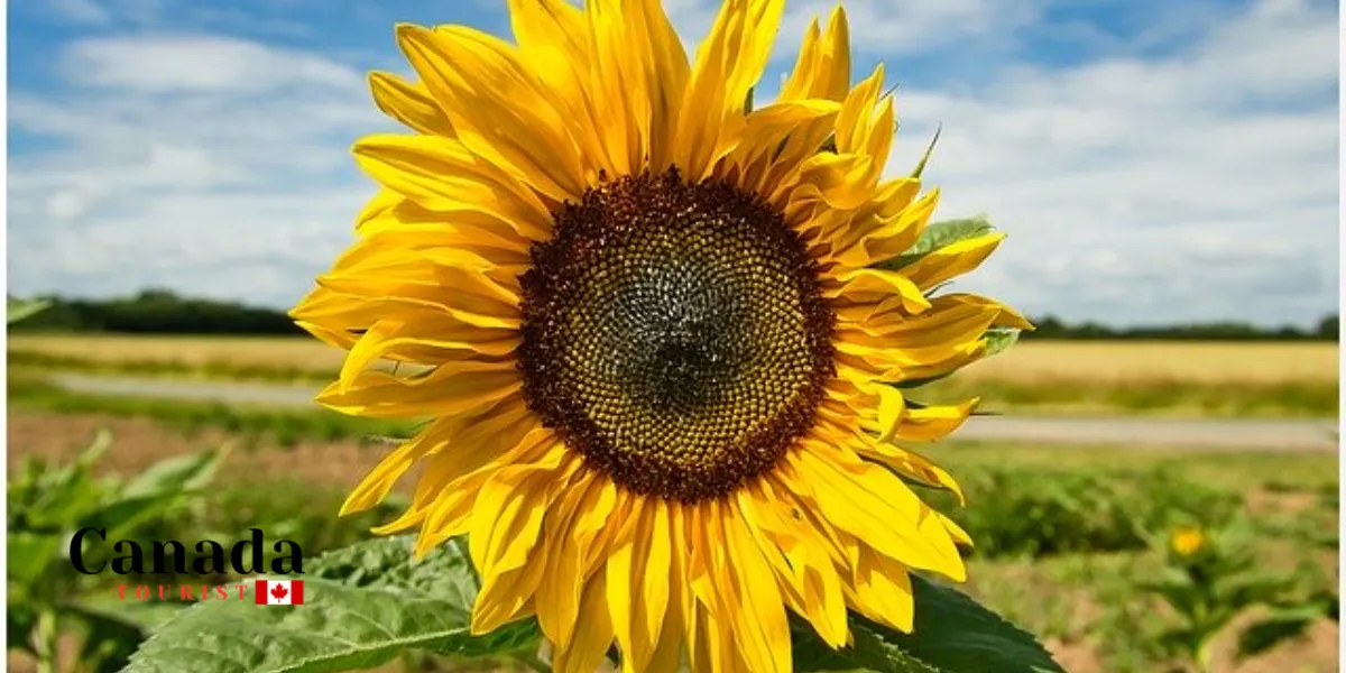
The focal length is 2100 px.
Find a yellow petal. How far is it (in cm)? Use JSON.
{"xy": [423, 390], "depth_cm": 80.6}
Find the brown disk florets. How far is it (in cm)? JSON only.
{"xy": [675, 335], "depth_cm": 82.5}
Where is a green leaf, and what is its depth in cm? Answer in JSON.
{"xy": [156, 491], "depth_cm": 133.9}
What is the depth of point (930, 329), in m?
0.797
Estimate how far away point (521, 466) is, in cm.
80.4
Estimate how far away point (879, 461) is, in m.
0.809
